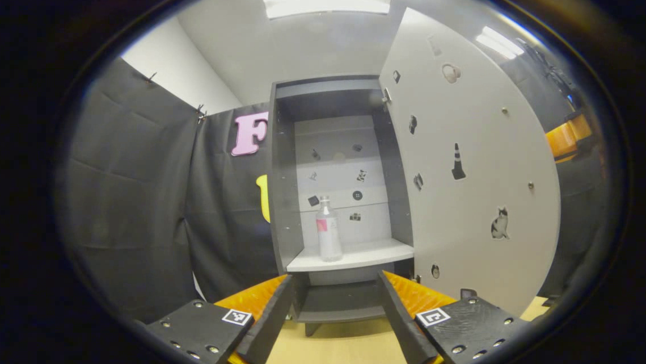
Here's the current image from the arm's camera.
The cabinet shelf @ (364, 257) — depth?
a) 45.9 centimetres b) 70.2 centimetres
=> a) 45.9 centimetres
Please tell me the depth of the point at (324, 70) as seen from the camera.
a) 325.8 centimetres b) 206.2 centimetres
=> b) 206.2 centimetres
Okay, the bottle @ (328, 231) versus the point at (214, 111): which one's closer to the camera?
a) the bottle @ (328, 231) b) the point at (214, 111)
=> a) the bottle @ (328, 231)
